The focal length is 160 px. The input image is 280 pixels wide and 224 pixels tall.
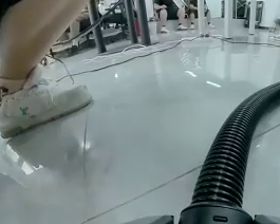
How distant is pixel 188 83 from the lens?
1.347ft

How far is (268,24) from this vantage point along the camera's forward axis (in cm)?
363.7

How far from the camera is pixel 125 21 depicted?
2.93 meters

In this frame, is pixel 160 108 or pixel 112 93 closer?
pixel 160 108

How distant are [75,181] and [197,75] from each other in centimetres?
40.3

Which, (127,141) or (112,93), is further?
(112,93)

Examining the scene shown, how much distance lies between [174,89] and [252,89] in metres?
0.19

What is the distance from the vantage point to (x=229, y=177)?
0.10 m

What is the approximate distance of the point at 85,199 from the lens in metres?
0.18

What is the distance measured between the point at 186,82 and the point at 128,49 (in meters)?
1.07

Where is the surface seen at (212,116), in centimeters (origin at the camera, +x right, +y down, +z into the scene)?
(11.9, 0.6, 25.3)

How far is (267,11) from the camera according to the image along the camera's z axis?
3.52 m

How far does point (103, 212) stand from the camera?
0.525ft

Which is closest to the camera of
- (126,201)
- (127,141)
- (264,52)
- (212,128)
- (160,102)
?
(126,201)

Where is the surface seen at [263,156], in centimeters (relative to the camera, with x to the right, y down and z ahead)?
(14.3, 5.1, 14.5)

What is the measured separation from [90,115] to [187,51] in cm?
68.8

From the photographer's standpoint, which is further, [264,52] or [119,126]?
[264,52]

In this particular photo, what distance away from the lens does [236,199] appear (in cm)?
8.5

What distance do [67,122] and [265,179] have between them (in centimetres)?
40.3

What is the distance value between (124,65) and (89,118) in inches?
19.67

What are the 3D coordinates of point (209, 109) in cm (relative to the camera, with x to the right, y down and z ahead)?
(12.4, -0.7, 27.5)

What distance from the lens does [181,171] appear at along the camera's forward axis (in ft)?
0.57

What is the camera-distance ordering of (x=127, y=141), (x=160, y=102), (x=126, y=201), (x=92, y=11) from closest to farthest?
(x=126, y=201), (x=127, y=141), (x=160, y=102), (x=92, y=11)
